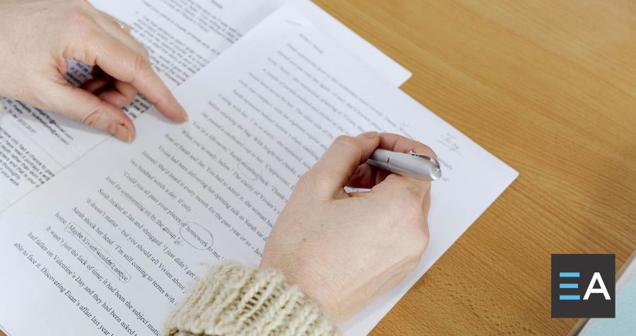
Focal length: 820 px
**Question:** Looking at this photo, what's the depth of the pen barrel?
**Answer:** That's 52.7 cm.

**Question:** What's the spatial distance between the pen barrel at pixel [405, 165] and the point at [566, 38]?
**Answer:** Somewhere around 23.1 cm.

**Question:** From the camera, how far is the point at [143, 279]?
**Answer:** That's 54.9 cm.

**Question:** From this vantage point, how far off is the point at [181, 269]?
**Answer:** Looks like 55.4 cm.

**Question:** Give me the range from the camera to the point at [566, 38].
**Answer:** I'd estimate 67.0 cm.

